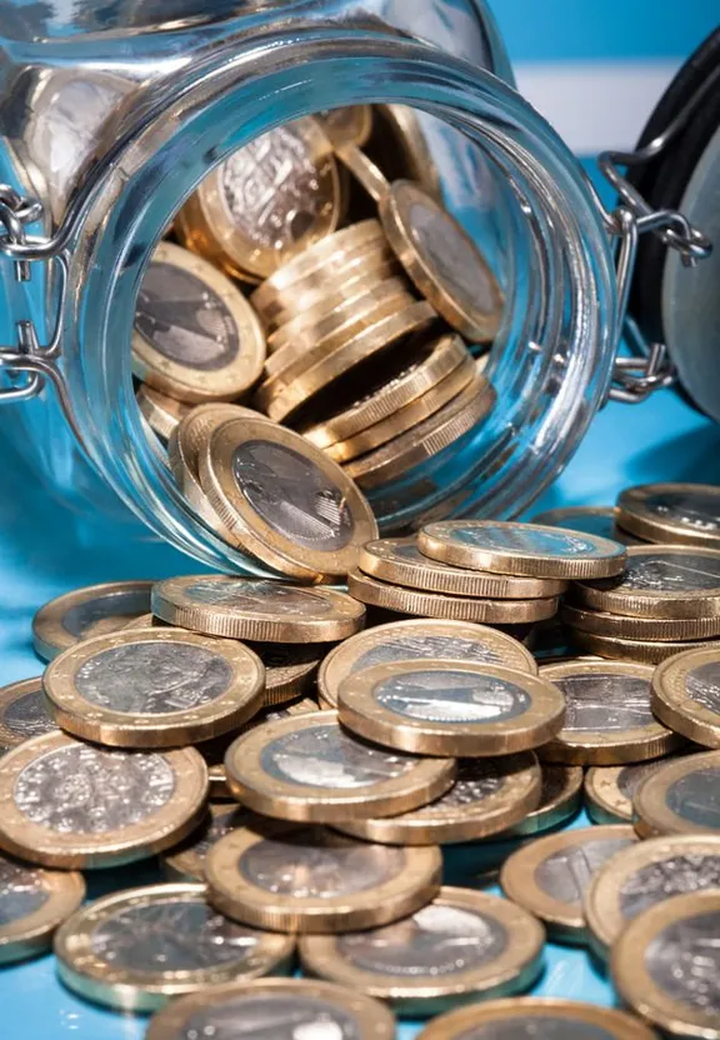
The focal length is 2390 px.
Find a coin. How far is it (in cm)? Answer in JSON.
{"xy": [435, 954], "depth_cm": 22.8}
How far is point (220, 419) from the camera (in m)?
0.30
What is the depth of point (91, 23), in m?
0.29
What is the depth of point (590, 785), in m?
0.26
